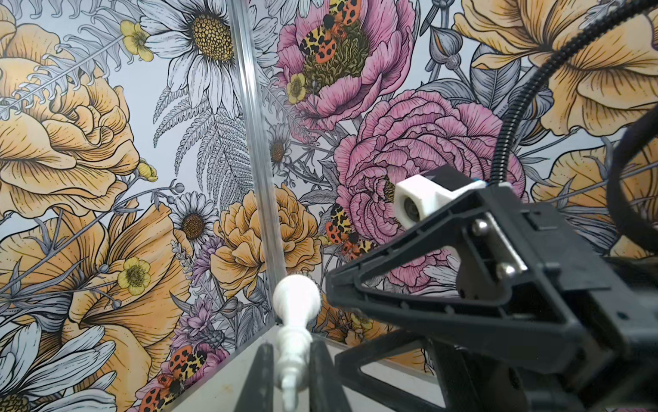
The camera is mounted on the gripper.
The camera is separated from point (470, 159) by 20 inches.
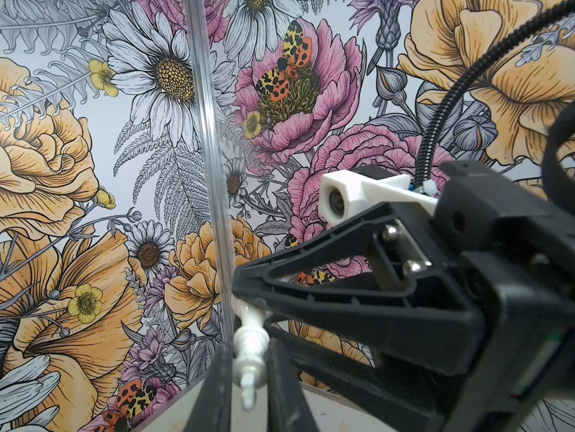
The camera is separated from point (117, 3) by 21 inches.
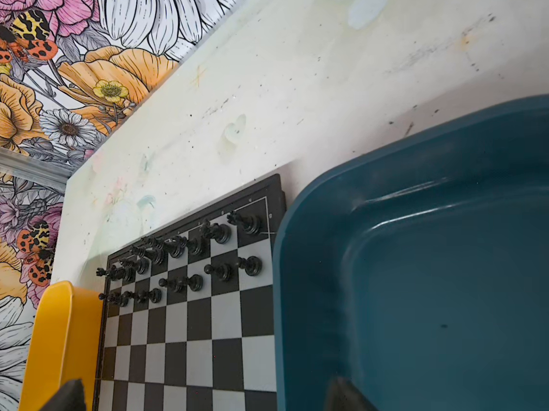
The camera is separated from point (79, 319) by 15 inches.
